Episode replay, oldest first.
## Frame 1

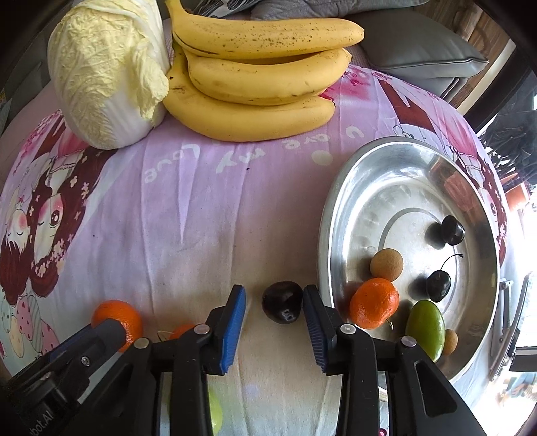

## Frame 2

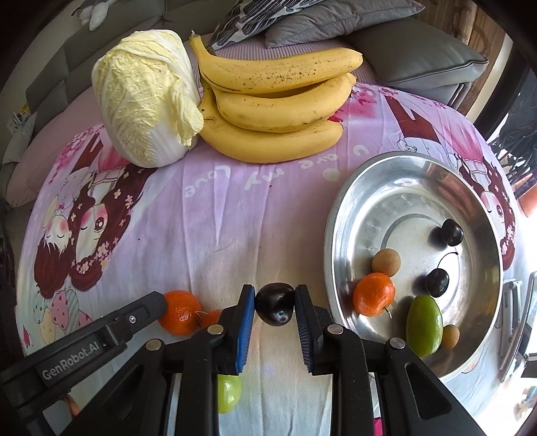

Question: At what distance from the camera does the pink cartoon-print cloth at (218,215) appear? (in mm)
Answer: Somewhere near 197 mm.

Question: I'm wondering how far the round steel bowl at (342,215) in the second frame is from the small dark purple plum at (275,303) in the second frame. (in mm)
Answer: approx 92 mm

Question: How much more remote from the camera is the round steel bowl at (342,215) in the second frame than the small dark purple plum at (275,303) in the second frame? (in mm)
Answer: I'd say 46 mm.

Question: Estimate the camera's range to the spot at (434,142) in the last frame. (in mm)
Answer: 220 mm, roughly.

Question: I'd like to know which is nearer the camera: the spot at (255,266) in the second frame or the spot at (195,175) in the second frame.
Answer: the spot at (255,266) in the second frame

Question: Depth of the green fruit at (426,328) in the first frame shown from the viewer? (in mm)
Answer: 112 mm from the camera.

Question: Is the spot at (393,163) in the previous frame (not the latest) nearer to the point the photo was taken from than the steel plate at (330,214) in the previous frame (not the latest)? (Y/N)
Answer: N.

